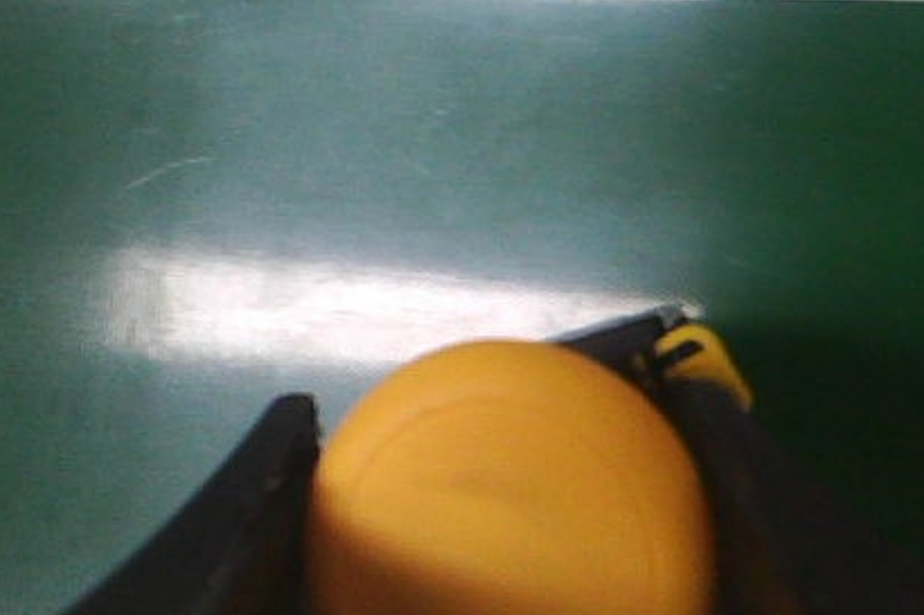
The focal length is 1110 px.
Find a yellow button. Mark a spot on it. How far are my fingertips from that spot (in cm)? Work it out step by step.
Where the fingertips would meet: pixel (513, 476), depth ≈ 11.7 cm
Yellow button: pixel (508, 530), depth ≈ 9.0 cm
Forward = object depth - fingertip depth = 9.0 - 11.7 = -2.7 cm
Right of the fingertips ≈ -0.1 cm
Down from the fingertips ≈ -0.3 cm
Distance = √(forward² + right² + down²) = √((-2.7)² + (-0.1)² + (-0.3)²) = 2.7 cm
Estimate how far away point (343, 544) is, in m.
0.093
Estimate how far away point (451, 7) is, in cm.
23.3
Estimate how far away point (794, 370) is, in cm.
21.1
